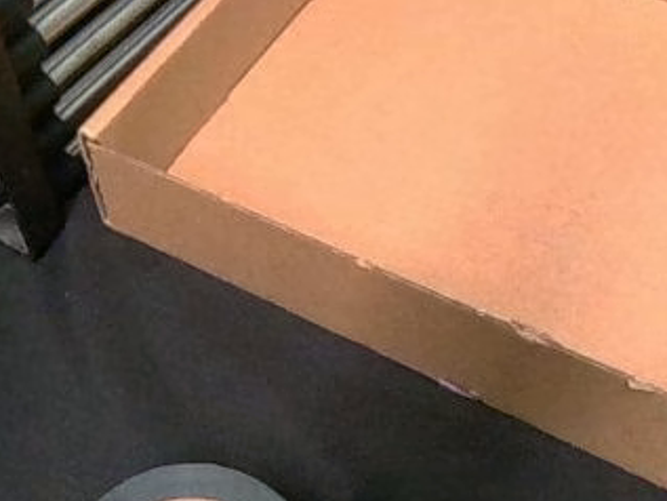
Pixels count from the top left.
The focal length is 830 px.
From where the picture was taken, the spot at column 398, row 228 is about 10.2 inches away.
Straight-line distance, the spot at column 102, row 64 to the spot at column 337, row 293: 4.1 inches.
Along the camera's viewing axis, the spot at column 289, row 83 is 11.7 inches out.
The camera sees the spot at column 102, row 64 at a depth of 9.8 inches.
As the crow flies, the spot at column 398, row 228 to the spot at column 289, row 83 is 2.9 inches.
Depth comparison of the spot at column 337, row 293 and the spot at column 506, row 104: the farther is the spot at column 506, row 104.
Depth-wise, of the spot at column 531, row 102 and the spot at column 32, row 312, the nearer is the spot at column 32, row 312.
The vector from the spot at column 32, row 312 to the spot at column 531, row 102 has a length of 7.1 inches.
